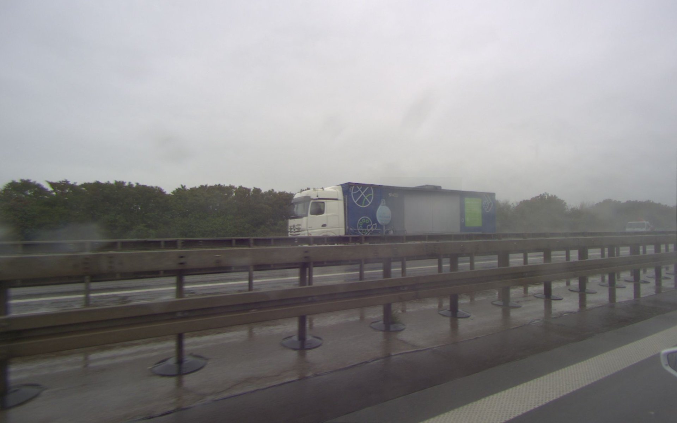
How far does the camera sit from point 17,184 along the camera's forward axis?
71.1 feet

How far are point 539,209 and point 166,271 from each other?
57.9 meters

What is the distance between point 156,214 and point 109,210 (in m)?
2.72

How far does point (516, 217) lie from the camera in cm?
4638

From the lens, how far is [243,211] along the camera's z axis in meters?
28.4

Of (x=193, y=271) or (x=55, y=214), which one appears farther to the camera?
(x=55, y=214)

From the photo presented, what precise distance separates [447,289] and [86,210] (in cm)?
2708

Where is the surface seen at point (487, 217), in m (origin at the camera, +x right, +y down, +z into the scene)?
(11.36, 0.27, 26.87)

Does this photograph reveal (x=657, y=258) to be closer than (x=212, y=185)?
Yes

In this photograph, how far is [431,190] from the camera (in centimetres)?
2379

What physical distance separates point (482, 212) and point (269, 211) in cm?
1704

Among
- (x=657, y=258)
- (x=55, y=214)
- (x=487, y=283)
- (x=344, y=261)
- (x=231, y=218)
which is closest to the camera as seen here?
(x=344, y=261)

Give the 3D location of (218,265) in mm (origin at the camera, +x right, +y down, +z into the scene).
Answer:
(-1250, 504, 3527)

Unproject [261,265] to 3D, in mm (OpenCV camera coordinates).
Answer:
(-850, 535, 3720)

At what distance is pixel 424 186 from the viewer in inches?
918

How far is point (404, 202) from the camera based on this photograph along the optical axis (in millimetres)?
22539

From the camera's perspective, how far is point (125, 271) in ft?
10.0

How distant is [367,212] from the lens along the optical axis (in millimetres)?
21168

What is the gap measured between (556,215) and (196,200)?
5099 centimetres

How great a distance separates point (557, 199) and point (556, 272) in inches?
2195

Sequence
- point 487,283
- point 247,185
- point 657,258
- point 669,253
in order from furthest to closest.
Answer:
point 247,185 > point 669,253 > point 657,258 > point 487,283

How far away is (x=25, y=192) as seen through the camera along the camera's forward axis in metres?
22.0

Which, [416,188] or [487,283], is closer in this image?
[487,283]
